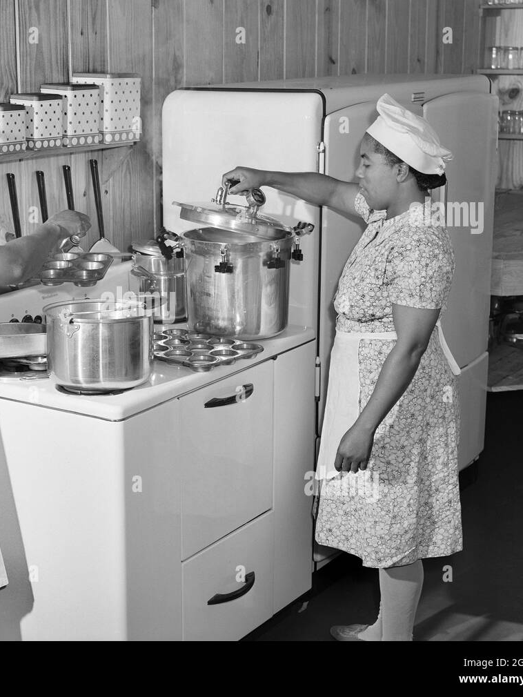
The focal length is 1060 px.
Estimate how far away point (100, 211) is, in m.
3.170
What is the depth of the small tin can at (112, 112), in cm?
307.0
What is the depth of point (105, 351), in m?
2.379
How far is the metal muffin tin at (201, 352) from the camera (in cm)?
275.4
